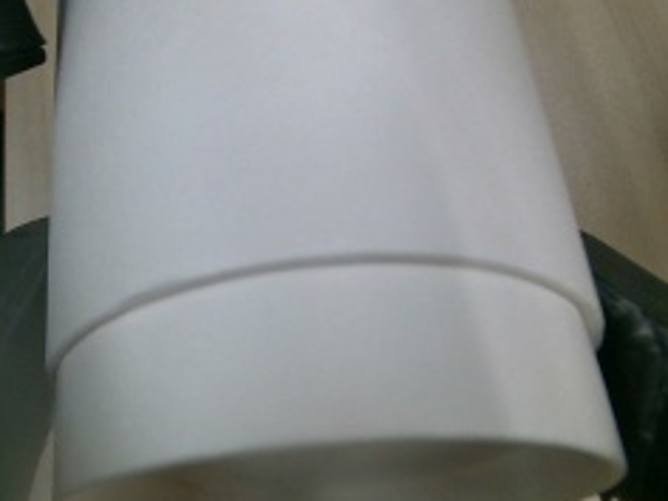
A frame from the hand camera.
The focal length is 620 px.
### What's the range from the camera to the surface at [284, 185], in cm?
5.4 cm

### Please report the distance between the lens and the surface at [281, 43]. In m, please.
0.059 m

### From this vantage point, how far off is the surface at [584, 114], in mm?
182 mm

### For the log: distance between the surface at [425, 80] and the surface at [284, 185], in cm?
1.9 cm

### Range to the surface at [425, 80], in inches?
2.4 in

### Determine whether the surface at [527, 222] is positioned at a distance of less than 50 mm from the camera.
nope

